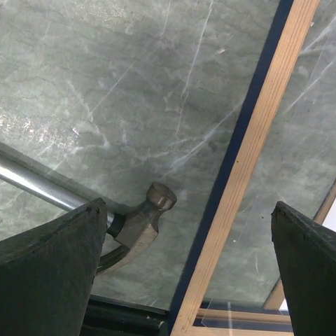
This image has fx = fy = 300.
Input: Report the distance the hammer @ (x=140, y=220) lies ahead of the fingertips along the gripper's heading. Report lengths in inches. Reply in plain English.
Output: To be level with the hammer @ (x=140, y=220), the gripper must still advance 0.8 inches.
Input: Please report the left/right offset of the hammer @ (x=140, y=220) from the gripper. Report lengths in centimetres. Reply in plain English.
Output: The sideways correction needed to align the end effector with the hammer @ (x=140, y=220) is 3.5 centimetres left.
